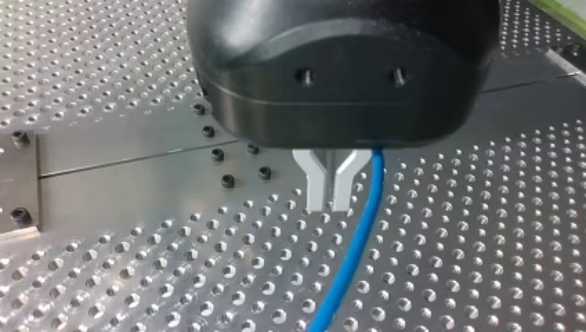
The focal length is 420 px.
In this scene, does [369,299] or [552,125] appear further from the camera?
[552,125]

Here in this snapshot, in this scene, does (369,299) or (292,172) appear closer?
(369,299)

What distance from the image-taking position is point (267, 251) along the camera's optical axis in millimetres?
293

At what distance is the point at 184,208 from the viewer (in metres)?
0.306

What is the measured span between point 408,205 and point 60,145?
280mm

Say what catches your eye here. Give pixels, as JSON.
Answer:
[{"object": "blue cable", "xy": [355, 242]}]

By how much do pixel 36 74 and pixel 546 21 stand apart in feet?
2.098

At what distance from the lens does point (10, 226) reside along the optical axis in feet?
0.904

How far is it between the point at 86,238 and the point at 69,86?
0.570 feet

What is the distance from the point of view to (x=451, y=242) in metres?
0.313

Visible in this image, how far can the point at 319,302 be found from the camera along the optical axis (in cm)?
26.9

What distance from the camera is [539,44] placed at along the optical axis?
54.4 cm

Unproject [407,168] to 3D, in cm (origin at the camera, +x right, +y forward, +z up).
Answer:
(9.4, 36.1, 0.9)

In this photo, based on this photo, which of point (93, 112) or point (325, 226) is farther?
point (93, 112)

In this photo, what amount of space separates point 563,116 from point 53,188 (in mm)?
479

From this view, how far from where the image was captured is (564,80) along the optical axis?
49.0cm

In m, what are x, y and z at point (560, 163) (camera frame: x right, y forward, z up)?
(0.242, 0.389, 0.014)

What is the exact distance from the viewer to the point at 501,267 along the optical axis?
0.304m
